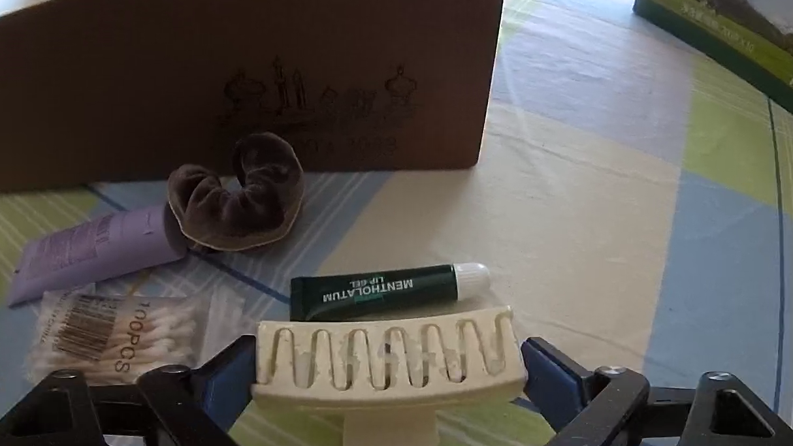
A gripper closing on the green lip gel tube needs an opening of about 1.6 centimeters.
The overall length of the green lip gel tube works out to 8.3 centimeters.
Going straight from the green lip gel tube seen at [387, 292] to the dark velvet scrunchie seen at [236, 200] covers 7.2 centimeters.
